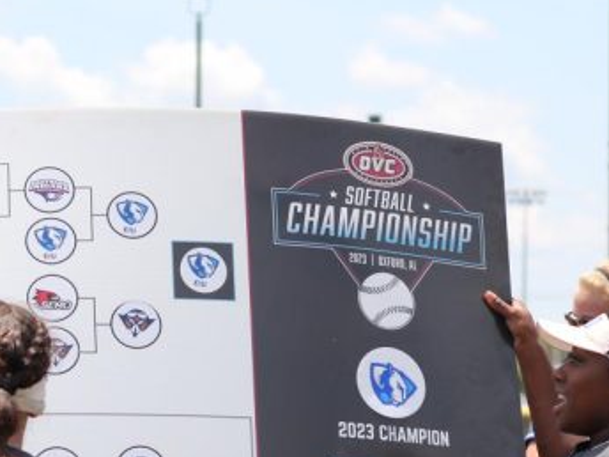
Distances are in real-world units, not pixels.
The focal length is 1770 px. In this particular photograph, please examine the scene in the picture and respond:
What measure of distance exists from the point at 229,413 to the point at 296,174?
0.68m

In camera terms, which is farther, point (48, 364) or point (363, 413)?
point (363, 413)

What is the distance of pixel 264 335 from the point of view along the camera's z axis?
15.4 feet

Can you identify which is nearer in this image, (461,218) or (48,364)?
(48,364)

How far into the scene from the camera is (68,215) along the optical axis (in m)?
4.74

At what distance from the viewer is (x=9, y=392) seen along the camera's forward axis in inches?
144

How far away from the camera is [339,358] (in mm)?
4706

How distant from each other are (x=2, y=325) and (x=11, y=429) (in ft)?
0.73

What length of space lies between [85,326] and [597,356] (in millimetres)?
1367

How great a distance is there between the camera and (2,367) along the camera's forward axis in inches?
143

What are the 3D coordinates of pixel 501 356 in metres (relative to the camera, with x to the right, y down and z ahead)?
(0.54, 0.35, 4.82)

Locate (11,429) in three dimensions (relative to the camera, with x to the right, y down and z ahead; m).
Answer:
(-0.60, 0.41, 3.60)

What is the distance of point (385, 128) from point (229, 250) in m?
0.56

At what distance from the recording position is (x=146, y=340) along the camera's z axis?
15.3 feet

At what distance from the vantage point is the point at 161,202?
15.6ft

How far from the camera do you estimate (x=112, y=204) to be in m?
4.74

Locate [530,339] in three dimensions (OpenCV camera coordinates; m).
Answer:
(0.61, 0.30, 4.78)

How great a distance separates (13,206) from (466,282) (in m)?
1.25

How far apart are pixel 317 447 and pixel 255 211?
654 millimetres

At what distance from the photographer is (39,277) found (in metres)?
4.70
